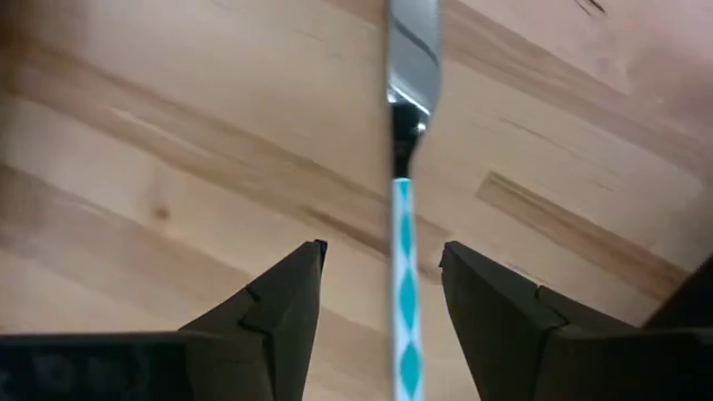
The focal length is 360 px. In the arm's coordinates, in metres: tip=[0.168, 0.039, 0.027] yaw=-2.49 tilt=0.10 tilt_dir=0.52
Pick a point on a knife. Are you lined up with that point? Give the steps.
Knife: at (403, 223)
Going straight down, the gripper lands at: (391, 218)
Gap right in the picture ≈ 0.005 m
Gap up in the picture ≈ -0.002 m
Picture right, in the arm's axes = (cos(yaw), sin(yaw)) = (cos(-2.49), sin(-2.49)) = (-0.795, -0.606)
Picture up, in the arm's axes = (-sin(yaw), cos(yaw)) = (0.606, -0.795)
Move = gap right * picture right + gap up * picture up = 0.005 * (-0.795, -0.606) + (-0.002) * (0.606, -0.795) = (-0.005, -0.001) m
Target = tip + move = (0.168, 0.039) + (-0.005, -0.001) = (0.163, 0.038) m
Distance to move = sqrt((-0.005)^2 + (-0.001)^2) = 0.005 m
Lined up (within 0.02 m)? 0.005 < 0.02, so yes
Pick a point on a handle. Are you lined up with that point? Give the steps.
Handle: at (406, 323)
Going straight down, the gripper lands at: (391, 218)
Gap right in the picture ≈ 0.008 m
Gap up in the picture ≈ -0.046 m
Picture right, in the arm's axes = (cos(yaw), sin(yaw)) = (cos(-2.49), sin(-2.49)) = (-0.795, -0.606)
Picture up, in the arm's axes = (-sin(yaw), cos(yaw)) = (0.606, -0.795)
Move = gap right * picture right + gap up * picture up = 0.008 * (-0.795, -0.606) + (-0.046) * (0.606, -0.795) = (-0.034, 0.032) m
Target = tip + move = (0.168, 0.039) + (-0.034, 0.032) = (0.134, 0.071) m
Distance to move = sqrt((-0.034)^2 + 0.032^2) = 0.047 m
Lined up (within 0.02 m)? 0.047 >= 0.02, so no
